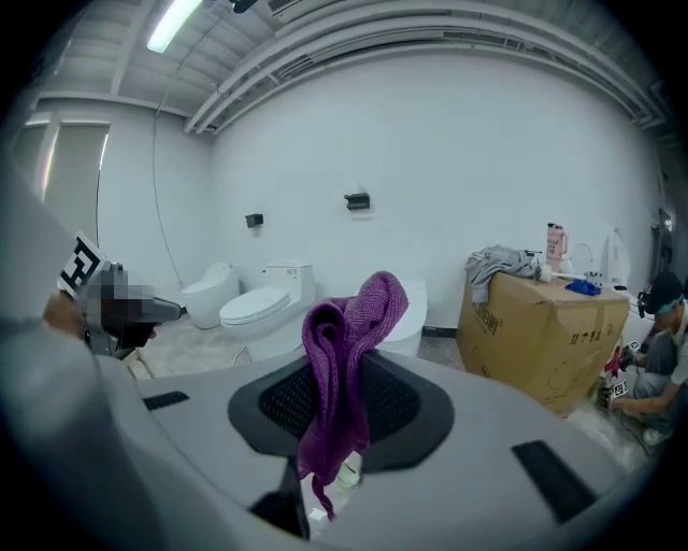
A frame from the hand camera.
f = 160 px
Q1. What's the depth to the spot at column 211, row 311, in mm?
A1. 1350 millimeters

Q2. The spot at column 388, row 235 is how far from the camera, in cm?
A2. 116.7 centimeters

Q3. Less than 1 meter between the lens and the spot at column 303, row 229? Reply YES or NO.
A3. NO

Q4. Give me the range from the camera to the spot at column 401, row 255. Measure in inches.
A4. 46.0 inches

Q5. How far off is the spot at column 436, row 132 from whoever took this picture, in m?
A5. 0.851 meters

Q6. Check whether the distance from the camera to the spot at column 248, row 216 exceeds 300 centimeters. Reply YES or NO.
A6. NO

